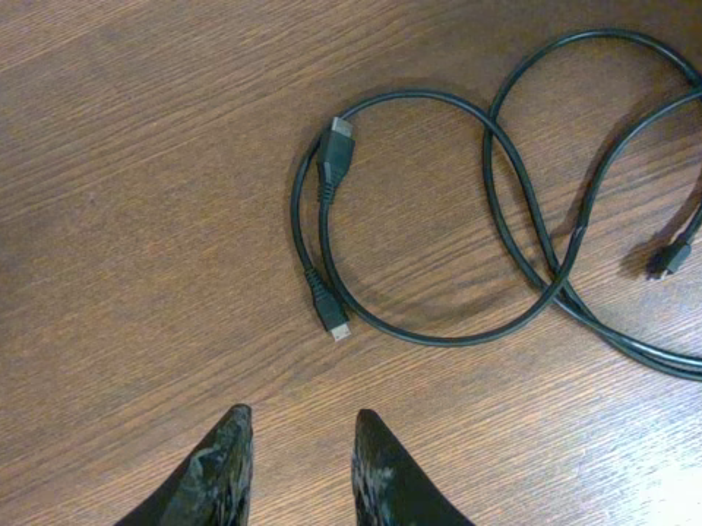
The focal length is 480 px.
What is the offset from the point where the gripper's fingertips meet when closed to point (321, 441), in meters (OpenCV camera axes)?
(-0.009, 0.071, 0.183)

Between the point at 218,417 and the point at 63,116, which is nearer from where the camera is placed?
the point at 218,417

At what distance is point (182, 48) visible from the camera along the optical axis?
1.016 ft

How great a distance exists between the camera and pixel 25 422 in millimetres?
276

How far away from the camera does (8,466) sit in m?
0.272

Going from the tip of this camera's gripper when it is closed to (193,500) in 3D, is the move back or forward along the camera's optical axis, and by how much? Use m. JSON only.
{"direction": "back", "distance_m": 0.037}

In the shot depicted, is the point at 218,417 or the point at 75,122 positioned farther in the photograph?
the point at 75,122

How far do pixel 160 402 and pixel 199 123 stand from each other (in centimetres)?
17.9

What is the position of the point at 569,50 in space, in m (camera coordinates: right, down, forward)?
(0.138, -0.135, 0.312)

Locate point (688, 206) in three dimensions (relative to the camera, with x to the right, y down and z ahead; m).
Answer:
(0.201, -0.034, 0.299)

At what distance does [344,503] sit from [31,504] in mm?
189

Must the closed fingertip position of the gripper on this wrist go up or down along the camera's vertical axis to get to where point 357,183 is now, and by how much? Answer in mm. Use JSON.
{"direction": "up", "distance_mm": 84}

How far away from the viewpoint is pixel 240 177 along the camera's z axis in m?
0.299

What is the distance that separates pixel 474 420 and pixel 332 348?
92 mm

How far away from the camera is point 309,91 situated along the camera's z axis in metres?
0.307

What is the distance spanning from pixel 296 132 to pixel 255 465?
206 millimetres

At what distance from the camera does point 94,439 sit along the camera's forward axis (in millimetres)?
276

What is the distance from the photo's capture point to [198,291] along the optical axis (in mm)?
288

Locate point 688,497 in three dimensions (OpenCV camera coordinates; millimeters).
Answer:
(187, 131, 278)

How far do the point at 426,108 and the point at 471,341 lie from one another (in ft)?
0.483

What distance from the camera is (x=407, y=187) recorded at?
29.9 centimetres

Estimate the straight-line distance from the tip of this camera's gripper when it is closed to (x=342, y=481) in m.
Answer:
0.203

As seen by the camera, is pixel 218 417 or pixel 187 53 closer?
pixel 218 417

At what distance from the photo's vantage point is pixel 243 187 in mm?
298

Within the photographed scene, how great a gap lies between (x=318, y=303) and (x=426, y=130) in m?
0.128
